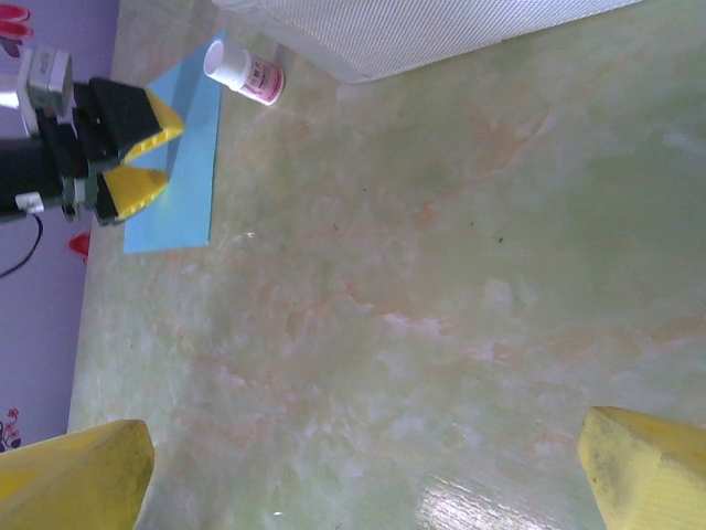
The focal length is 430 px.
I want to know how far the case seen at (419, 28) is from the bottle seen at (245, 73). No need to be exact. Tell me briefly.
Roughly 0.15 meters in a straight line.
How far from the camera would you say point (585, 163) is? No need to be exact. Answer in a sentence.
I'd estimate 0.17 meters.
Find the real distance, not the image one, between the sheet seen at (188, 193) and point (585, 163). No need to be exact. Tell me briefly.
~0.34 meters
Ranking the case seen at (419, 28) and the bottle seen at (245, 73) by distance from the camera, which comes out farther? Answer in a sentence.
The bottle sits farther back.
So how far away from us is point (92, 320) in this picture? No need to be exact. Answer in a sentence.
It's 0.56 meters away.
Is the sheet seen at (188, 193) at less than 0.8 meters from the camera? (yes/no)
yes
